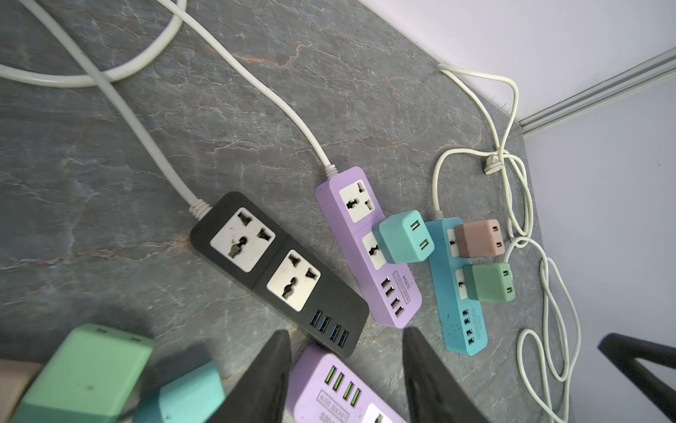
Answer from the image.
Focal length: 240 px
After spinning the image a full circle, would the green plug at pixel <488, 282> lie right or left of centre?
A) left B) right
B)

Which side of the green plug at pixel <488, 282> would you tap to send it away from the middle of the picture, right or left?
A) left B) right
A)

